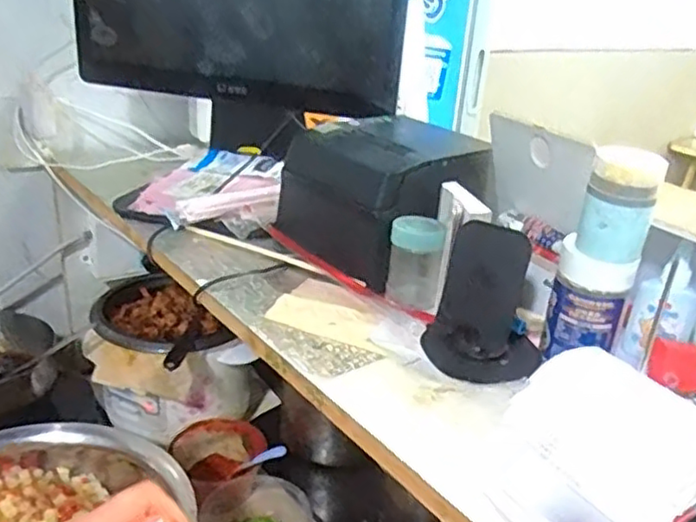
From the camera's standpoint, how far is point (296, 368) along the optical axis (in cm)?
49.7

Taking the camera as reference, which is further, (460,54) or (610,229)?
(460,54)

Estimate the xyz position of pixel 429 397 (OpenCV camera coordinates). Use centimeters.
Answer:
(5.7, 9.5, 47.1)

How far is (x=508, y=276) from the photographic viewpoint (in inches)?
19.66

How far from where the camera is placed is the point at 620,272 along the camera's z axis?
48.1 centimetres

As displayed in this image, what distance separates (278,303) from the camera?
568 millimetres

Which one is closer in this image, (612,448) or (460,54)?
(612,448)

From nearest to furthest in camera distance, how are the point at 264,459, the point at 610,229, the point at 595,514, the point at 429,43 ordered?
the point at 595,514 < the point at 610,229 < the point at 264,459 < the point at 429,43

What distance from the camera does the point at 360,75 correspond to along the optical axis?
757 millimetres

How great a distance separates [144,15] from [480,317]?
521 mm

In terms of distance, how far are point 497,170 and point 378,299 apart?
0.168 m

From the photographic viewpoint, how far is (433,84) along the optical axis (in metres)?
1.350

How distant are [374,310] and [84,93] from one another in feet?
1.775

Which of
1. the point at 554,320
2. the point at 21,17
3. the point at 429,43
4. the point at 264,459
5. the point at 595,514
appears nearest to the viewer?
the point at 595,514

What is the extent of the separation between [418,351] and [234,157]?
47.0cm

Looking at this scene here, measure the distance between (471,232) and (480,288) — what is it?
44 mm

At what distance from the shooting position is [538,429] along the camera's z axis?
1.287 ft

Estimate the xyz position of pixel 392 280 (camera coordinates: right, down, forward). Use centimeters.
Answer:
(4.0, 1.7, 60.8)

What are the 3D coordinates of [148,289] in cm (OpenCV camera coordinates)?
(-26.6, 3.9, 91.7)

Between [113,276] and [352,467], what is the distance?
439mm

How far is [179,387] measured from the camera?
2.588 feet

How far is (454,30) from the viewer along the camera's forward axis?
133.9 centimetres
